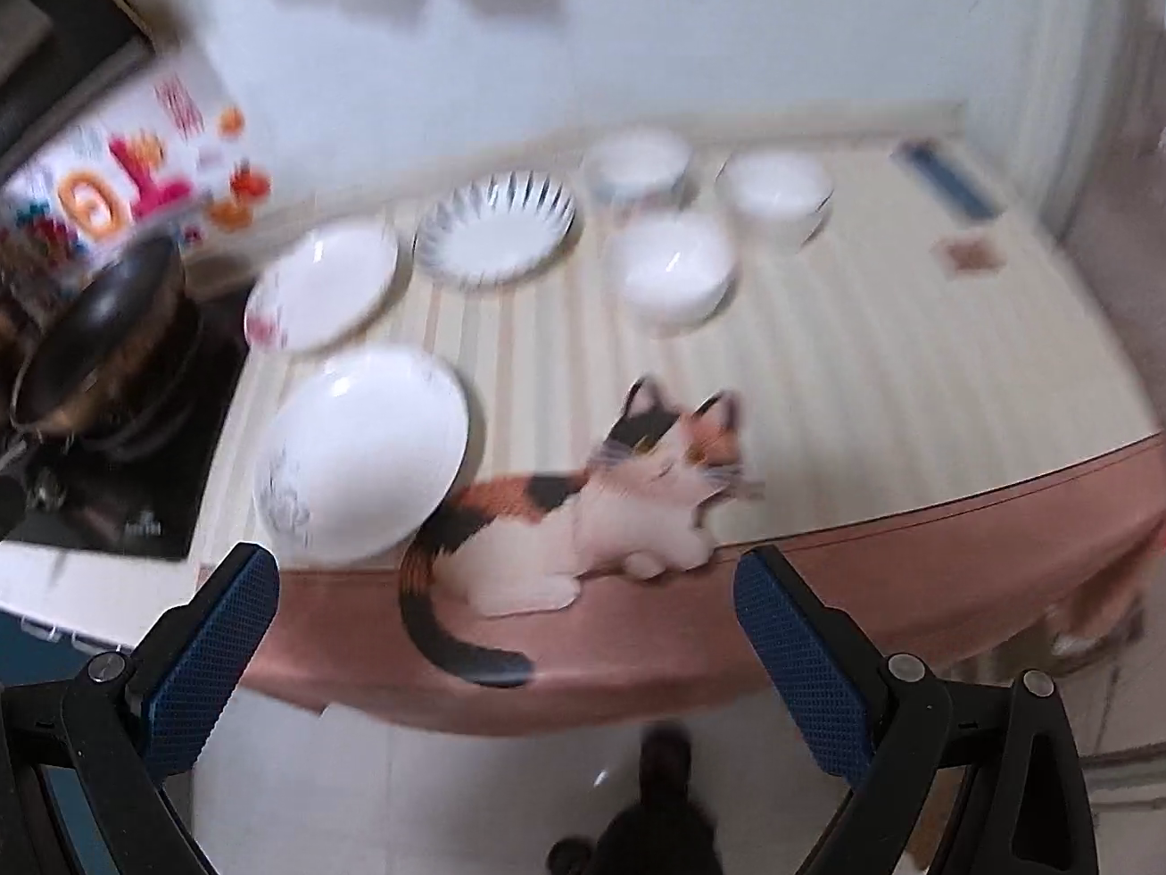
Taking the white bowls at pixel <674, 266> as reference, does the red-flowered plate at pixel <326, 288> lie to the right or left of it in the picture? Format: JSON
Answer:
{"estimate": "left"}
From the large white plate at pixel <362, 463>, is the blue-rayed plate at pixel <496, 226> down or up in the frame? Format: JSON
Answer:
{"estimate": "up"}
The printed calico cat: which way does the large white plate at pixel <362, 463> have to move to get there, right or left? Format: JSON
Answer:
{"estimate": "right"}
To get to the blue-rayed plate at pixel <496, 226> in this view, which way must the white bowls at pixel <674, 266> slide, left or right? Format: JSON
Answer:
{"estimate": "left"}
Does sliding the printed calico cat across to the red-flowered plate at pixel <326, 288> bring it closer to the camera or take it farther from the camera? Format: JSON
Answer:
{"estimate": "farther"}
Does sliding the blue-rayed plate at pixel <496, 226> across to the printed calico cat bring it closer to the camera or take it farther from the camera? Format: JSON
Answer:
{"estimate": "closer"}
If the printed calico cat were slid to the white bowls at pixel <674, 266>, which way would it move in the image, down or up? Format: JSON
Answer:
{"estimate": "up"}
